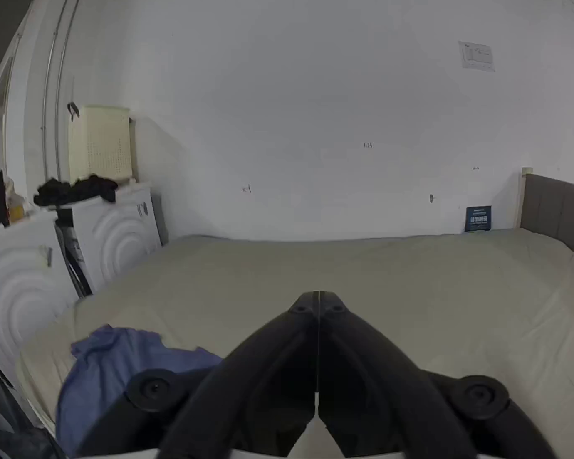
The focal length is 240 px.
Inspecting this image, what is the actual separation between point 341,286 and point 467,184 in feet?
2.94

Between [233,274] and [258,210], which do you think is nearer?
[233,274]

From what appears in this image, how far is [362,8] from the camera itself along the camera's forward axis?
2.605ft

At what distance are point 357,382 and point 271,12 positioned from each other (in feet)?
4.82

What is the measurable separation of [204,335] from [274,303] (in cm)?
23.2

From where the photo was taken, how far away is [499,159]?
34.73 inches

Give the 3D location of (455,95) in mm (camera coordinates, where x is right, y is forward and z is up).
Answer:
(841, 844, 664)

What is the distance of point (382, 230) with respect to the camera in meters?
1.16

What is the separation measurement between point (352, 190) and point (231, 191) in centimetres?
64.9

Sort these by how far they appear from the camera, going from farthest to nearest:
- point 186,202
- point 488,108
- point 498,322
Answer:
point 186,202
point 488,108
point 498,322

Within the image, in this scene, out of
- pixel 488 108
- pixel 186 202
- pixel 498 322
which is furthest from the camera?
pixel 186 202

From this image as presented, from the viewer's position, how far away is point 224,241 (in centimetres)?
125.1

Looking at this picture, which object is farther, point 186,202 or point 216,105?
point 186,202

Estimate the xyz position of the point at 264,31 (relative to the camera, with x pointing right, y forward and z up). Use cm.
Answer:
(-16.0, 94.8, 103.2)

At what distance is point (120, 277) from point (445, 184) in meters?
1.61

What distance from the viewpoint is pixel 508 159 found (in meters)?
0.86

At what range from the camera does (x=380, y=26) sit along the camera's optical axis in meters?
0.81

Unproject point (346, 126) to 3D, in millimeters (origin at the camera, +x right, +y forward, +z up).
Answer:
(279, 1033, 494)

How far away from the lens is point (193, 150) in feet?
4.09

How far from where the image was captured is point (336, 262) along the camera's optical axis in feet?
3.07

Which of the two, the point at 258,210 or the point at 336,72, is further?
the point at 258,210

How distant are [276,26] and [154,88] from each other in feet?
2.79

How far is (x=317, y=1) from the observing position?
2.728 ft
